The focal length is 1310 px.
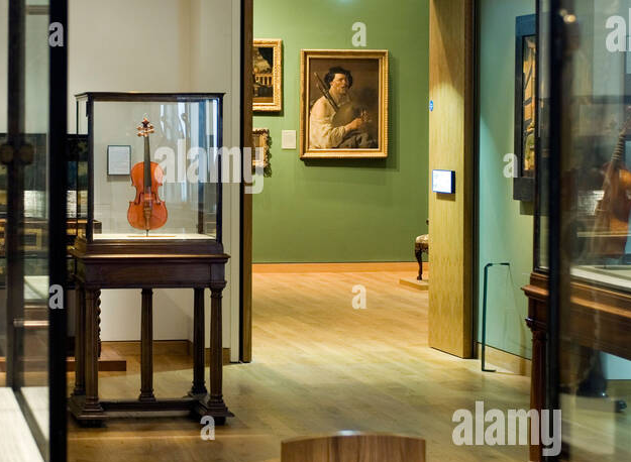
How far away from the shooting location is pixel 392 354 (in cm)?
959

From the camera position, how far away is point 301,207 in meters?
15.2

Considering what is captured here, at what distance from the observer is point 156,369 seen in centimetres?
885

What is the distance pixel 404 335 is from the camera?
34.7ft

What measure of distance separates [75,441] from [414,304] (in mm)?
6296

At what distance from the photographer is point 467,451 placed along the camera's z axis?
6.58 m

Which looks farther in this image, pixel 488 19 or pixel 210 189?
pixel 488 19

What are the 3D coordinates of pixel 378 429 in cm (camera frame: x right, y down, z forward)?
(32, 103, 686)

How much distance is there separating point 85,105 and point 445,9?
3098 millimetres

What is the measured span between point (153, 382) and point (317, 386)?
103 centimetres

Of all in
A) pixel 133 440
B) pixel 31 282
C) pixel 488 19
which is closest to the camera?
pixel 31 282

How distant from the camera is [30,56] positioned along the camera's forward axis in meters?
2.19

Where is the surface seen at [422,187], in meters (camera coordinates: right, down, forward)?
(1.24, -0.51, 15.47)

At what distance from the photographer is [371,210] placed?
50.4 ft

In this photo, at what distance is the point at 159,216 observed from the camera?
23.4 feet

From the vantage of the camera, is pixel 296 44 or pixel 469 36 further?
pixel 296 44

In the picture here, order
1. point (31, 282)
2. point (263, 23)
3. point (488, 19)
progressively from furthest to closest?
1. point (263, 23)
2. point (488, 19)
3. point (31, 282)

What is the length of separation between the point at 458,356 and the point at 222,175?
2.45 metres

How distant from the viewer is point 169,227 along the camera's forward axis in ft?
23.4

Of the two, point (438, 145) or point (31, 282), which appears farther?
point (438, 145)

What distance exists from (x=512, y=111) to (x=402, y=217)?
659 centimetres

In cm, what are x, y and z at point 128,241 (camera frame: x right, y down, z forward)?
(-100, 6, 697)

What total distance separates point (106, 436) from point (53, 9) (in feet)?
16.1
